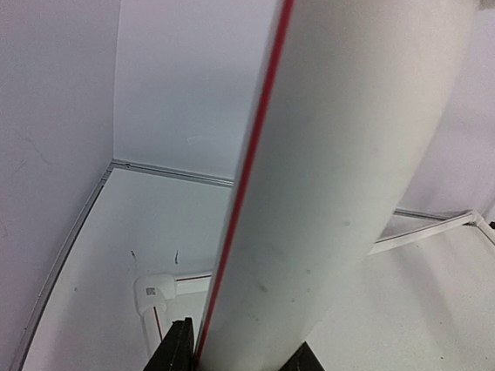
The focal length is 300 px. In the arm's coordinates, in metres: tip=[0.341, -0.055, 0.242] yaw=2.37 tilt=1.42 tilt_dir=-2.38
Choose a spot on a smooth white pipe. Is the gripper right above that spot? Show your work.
Smooth white pipe: pixel (357, 91)
Going straight down, the gripper lands: below the image
Gap right in the image: about -0.005 m
Gap up in the image: about -0.011 m (measured parallel to the ground, though from here the point appears above the landing spot)
Image right, in the arm's axes = (cos(yaw), sin(yaw)) = (cos(2.37), sin(2.37)) = (-0.717, 0.697)
Image up, in the arm's axes = (-sin(yaw), cos(yaw)) = (-0.697, -0.717)
Move = gap right * image right + gap up * image up = -0.005 * (-0.717, 0.697) + (-0.011) * (-0.697, -0.717) = (0.011, 0.004) m
Target = tip + move = (0.341, -0.055) + (0.011, 0.004) = (0.352, -0.051) m
Length of the move = sqrt(0.011^2 + 0.004^2) = 0.012 m
Lined up (within 0.02 m)? 0.012 < 0.02, so yes
